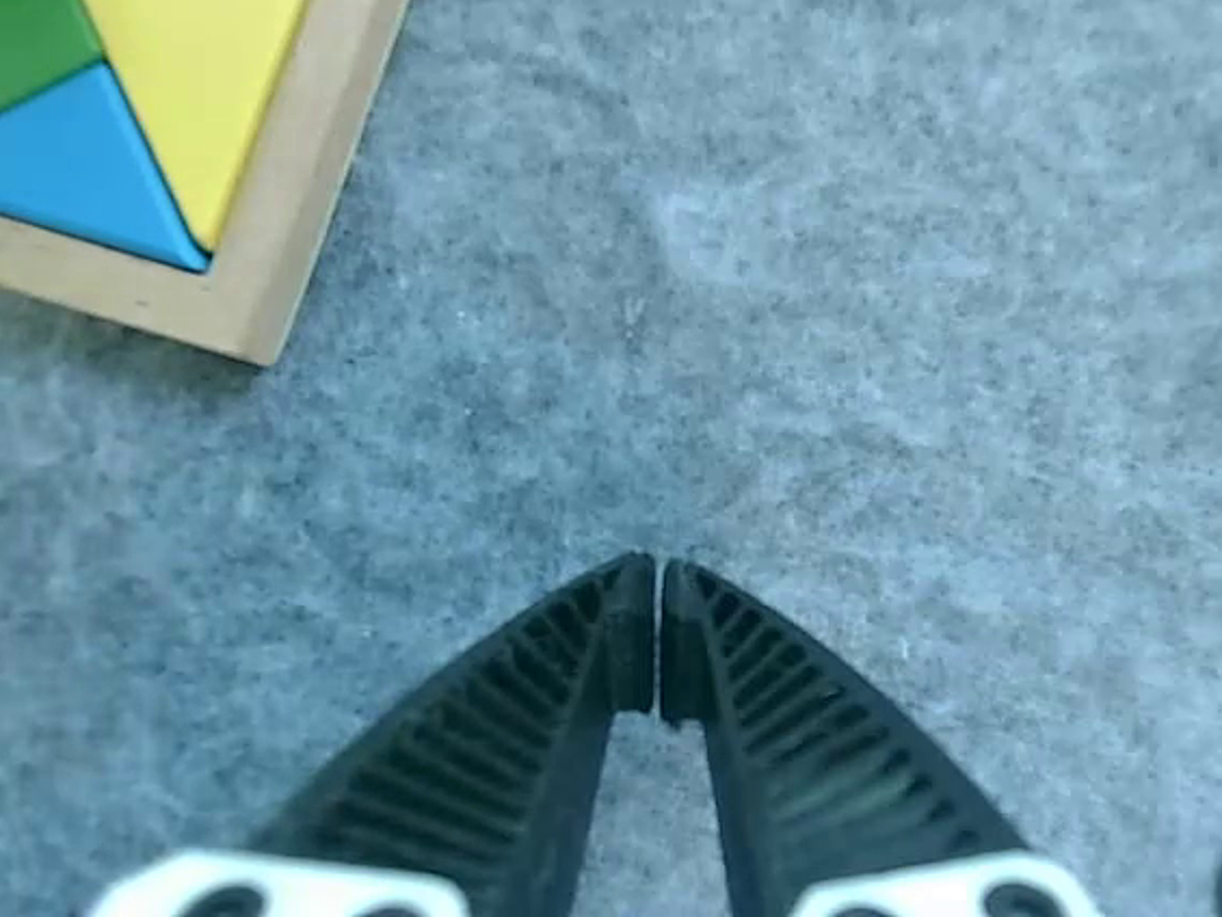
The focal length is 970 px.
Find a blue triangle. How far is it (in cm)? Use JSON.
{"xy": [76, 169], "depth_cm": 13.3}
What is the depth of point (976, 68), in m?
0.144
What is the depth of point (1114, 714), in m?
0.132
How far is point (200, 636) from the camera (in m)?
0.135
